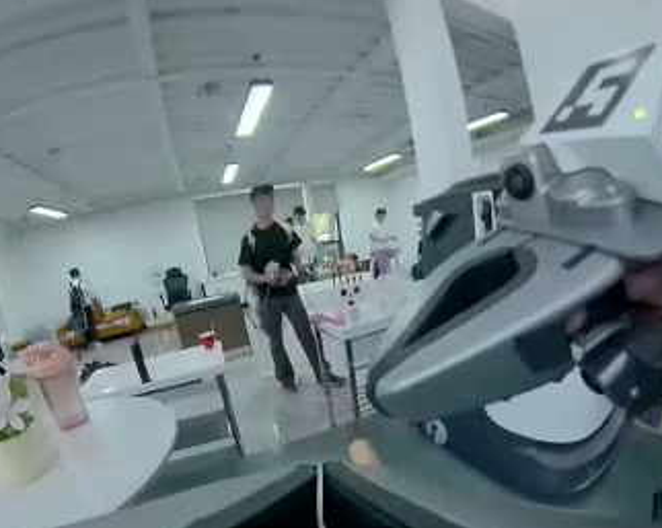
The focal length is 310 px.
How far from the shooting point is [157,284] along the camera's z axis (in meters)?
4.75

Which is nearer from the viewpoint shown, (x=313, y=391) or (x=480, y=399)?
(x=480, y=399)

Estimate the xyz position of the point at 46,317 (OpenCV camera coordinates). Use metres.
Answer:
(-4.961, 0.726, 4.159)

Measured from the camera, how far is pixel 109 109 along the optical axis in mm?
2559

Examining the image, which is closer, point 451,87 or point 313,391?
point 451,87

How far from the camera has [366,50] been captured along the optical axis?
8.703 feet

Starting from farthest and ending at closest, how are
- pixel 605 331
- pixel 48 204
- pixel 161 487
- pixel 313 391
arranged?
pixel 48 204, pixel 313 391, pixel 161 487, pixel 605 331

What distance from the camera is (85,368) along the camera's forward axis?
3.52 metres

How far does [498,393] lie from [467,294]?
70mm

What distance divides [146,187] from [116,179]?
50.3 cm

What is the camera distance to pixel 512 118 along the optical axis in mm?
4120

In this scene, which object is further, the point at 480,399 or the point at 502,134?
the point at 502,134

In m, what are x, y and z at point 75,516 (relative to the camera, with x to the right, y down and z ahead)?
(-0.327, 0.305, 0.235)

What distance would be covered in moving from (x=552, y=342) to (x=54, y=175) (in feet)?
16.88

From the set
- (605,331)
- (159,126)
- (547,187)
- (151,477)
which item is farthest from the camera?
(159,126)

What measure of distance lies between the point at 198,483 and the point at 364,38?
11.071 feet

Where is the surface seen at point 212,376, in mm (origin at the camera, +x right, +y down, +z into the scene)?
(-510, 475, 1210)

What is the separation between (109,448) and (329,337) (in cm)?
126.4

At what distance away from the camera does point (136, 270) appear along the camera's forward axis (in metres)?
4.65

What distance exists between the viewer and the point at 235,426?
4.231 ft

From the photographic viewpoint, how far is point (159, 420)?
1.587 feet

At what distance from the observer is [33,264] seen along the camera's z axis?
4.08m

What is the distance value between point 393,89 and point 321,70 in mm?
1059
